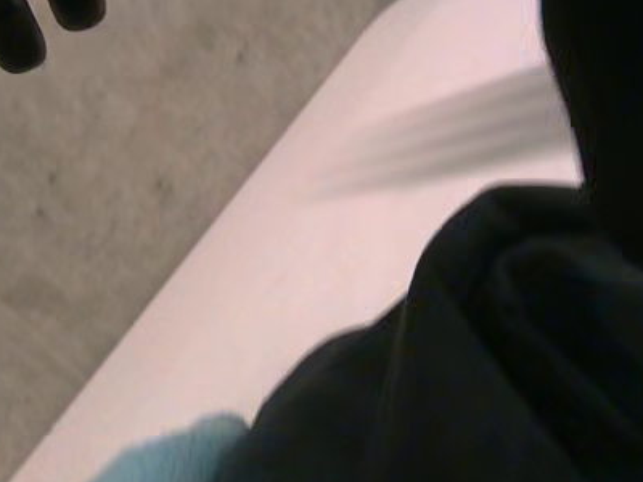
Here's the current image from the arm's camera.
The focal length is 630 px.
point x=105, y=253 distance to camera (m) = 0.665
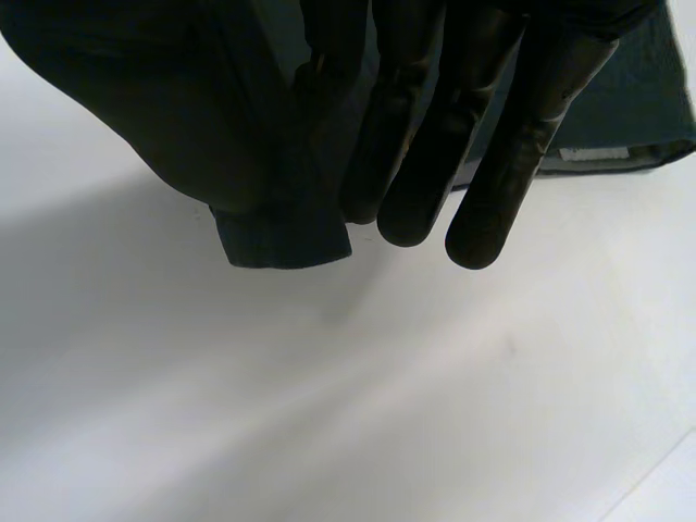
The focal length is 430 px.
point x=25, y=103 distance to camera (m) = 0.168
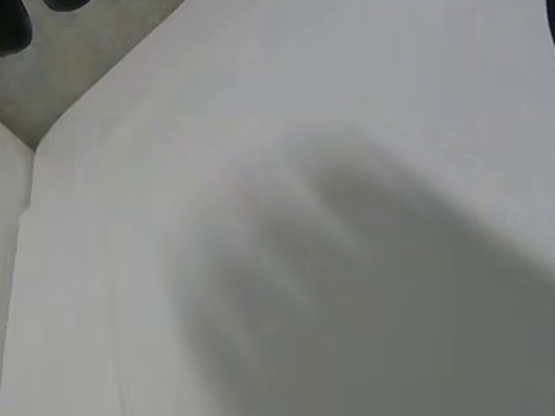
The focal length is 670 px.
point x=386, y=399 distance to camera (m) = 0.173
